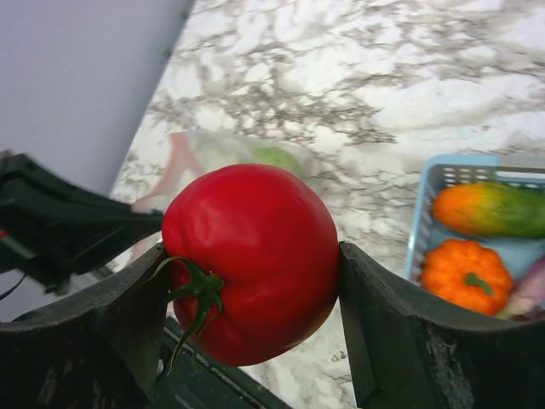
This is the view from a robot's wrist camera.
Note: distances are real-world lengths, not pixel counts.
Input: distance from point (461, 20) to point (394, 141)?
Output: 18.5 centimetres
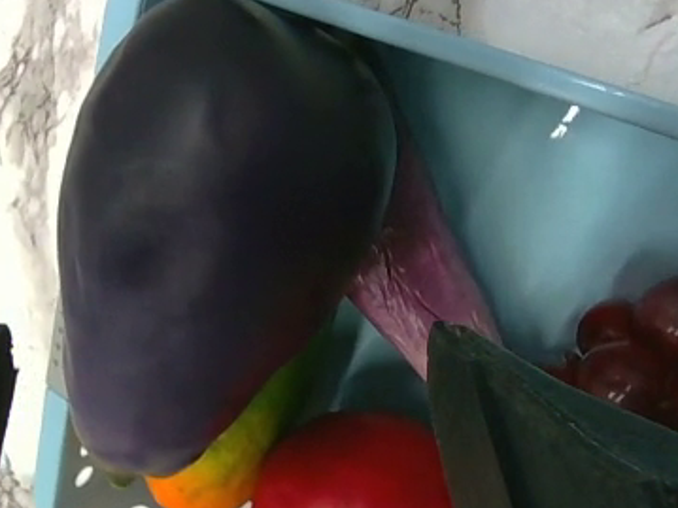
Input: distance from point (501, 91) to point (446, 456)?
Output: 12.9 centimetres
